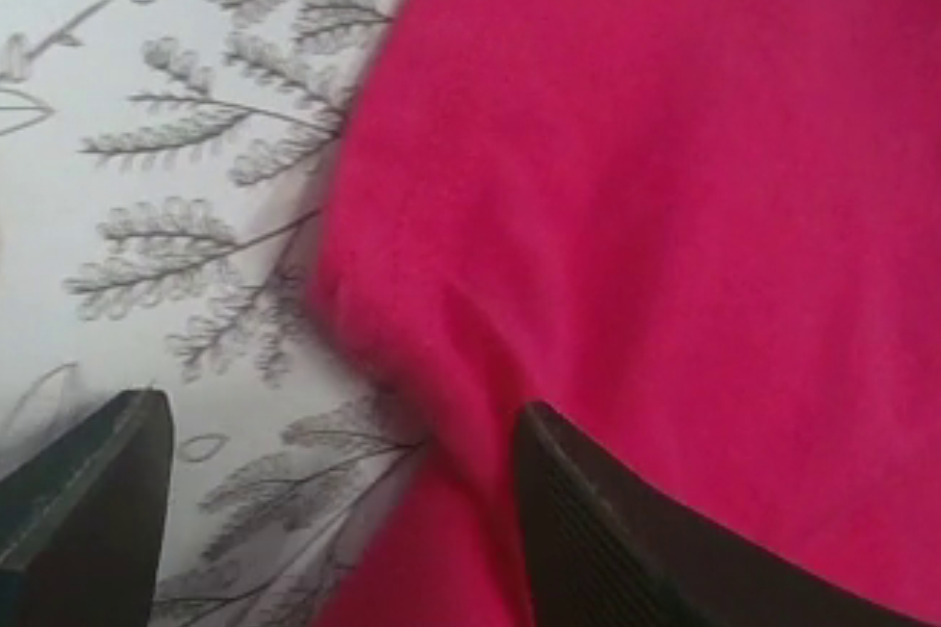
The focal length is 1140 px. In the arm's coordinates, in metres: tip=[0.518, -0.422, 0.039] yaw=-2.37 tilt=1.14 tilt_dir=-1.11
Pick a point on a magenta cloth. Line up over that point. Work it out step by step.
Magenta cloth: at (751, 157)
Going straight down, the gripper lands at: (267, 426)
Offset right in the picture: about 0.096 m
Offset up in the picture: about 0.052 m
Picture right, in the arm's axes = (cos(yaw), sin(yaw)) = (cos(-2.37), sin(-2.37)) = (-0.717, -0.697)
Picture up, in the arm's axes = (-sin(yaw), cos(yaw)) = (0.697, -0.717)
Move = offset right * picture right + offset up * picture up = 0.096 * (-0.717, -0.697) + 0.052 * (0.697, -0.717) = (-0.033, -0.104) m
Goal = tip + move = (0.518, -0.422) + (-0.033, -0.104) = (0.485, -0.526) m
Distance to move = sqrt((-0.033)^2 + (-0.104)^2) = 0.109 m
Lined up before the move (within 0.02 m)? 0.109 >= 0.02, so no
